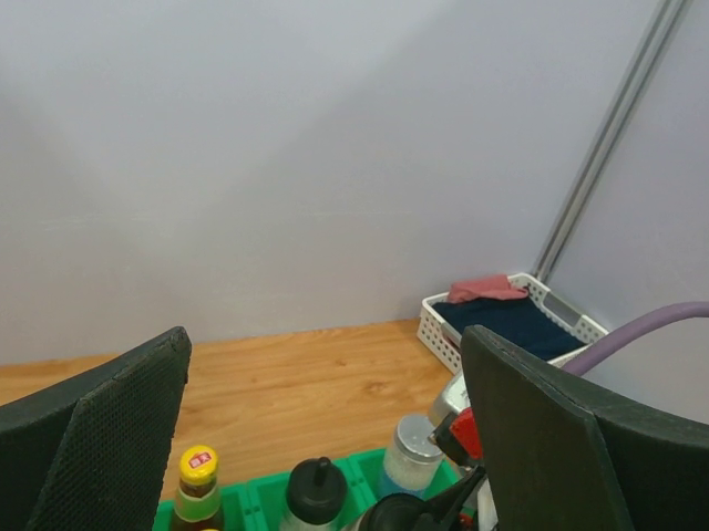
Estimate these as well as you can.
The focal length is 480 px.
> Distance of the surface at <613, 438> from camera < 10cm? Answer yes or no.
Yes.
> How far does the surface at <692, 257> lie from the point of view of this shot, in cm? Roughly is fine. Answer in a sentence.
In this image, the depth of the surface at <692, 257> is roughly 75cm.
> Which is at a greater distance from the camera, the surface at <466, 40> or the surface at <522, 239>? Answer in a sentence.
In this photo, of the surface at <466, 40> and the surface at <522, 239>, the more distant one is the surface at <522, 239>.
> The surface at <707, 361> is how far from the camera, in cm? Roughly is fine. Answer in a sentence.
Relative to the camera, the surface at <707, 361> sits at a depth of 74cm.
